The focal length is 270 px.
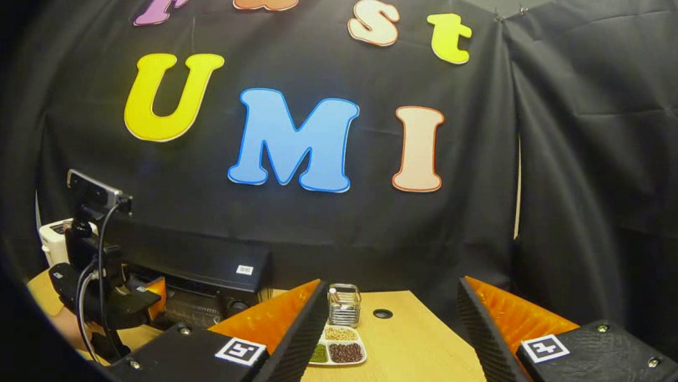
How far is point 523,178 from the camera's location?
74.5cm

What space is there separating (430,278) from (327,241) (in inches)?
13.65

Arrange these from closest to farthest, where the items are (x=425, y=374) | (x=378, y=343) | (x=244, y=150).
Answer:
(x=425, y=374)
(x=378, y=343)
(x=244, y=150)

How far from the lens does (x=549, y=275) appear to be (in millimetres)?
598

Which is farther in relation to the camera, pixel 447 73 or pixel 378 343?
pixel 447 73

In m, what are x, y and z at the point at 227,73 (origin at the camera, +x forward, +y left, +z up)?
(0.617, 0.319, 0.346)

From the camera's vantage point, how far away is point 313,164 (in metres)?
0.669

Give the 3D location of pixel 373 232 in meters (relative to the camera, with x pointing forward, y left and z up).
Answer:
(0.711, -0.091, -0.129)

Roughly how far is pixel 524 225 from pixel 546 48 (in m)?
0.729

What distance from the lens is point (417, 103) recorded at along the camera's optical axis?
71.1 cm

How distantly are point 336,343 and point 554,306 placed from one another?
0.665 meters

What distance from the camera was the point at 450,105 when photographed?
732mm

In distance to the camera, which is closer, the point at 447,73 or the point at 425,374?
the point at 425,374

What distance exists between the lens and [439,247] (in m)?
0.750

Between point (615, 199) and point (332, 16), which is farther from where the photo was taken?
point (332, 16)

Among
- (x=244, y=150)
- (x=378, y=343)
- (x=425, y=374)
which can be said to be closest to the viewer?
(x=425, y=374)

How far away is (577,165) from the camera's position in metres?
0.549

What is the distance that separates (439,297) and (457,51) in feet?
3.104

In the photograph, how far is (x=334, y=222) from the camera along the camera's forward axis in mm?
692

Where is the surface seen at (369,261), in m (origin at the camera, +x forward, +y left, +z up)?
(0.715, -0.078, -0.221)

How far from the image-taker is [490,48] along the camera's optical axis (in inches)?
29.81

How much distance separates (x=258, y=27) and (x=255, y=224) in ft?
2.047

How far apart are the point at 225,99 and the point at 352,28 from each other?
1.431ft
